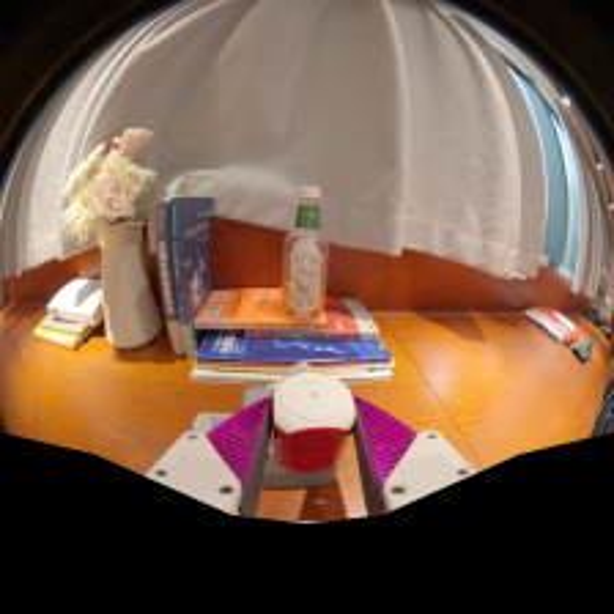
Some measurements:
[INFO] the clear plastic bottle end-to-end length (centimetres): 19.3
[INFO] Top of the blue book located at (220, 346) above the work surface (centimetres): 2.8
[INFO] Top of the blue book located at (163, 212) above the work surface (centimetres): 22.4
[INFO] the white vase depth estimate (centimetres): 32.8
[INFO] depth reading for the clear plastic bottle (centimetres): 32.2
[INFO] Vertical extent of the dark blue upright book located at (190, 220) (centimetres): 23.2
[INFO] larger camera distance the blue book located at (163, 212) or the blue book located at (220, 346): blue book located at (220, 346)
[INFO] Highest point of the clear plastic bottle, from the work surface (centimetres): 24.0
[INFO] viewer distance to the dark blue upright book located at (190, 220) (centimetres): 30.2
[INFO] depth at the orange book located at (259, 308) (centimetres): 39.8
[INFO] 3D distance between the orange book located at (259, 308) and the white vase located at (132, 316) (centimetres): 22.8
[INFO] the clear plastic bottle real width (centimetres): 6.2
